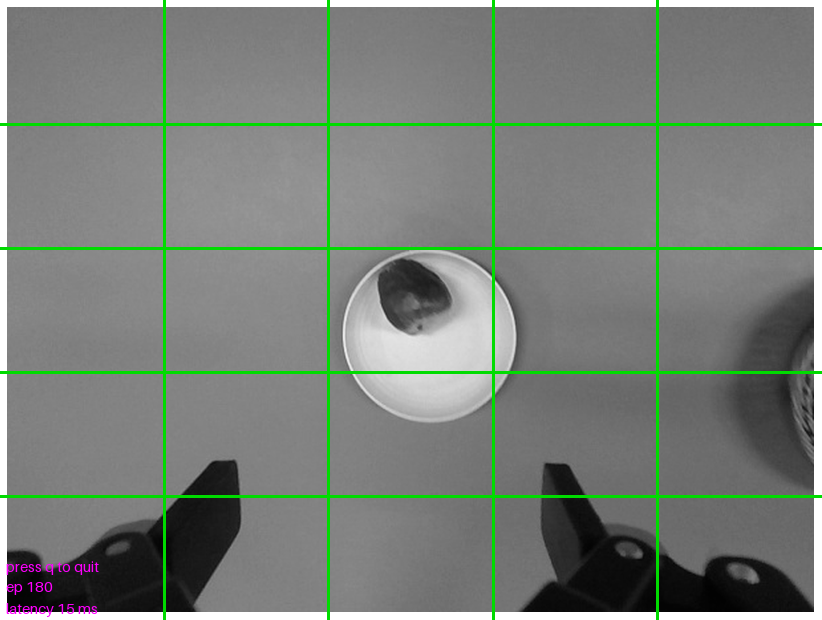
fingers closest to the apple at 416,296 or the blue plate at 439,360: the apple
